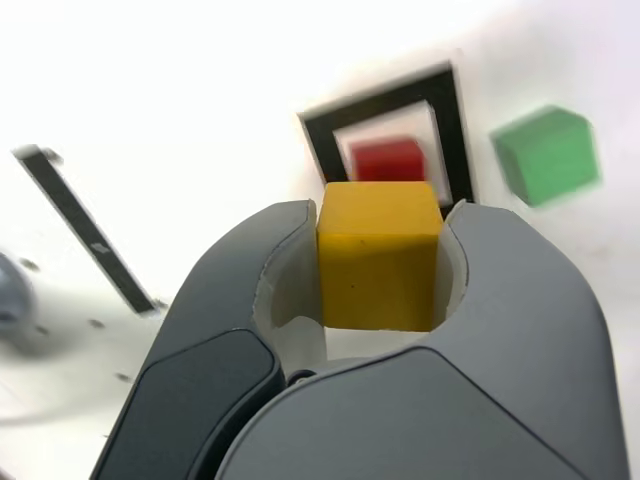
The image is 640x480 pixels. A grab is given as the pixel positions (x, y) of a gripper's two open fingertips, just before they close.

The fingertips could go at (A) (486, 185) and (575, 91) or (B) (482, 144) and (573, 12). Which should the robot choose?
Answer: A

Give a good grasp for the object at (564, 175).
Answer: [[499, 205], [589, 99]]

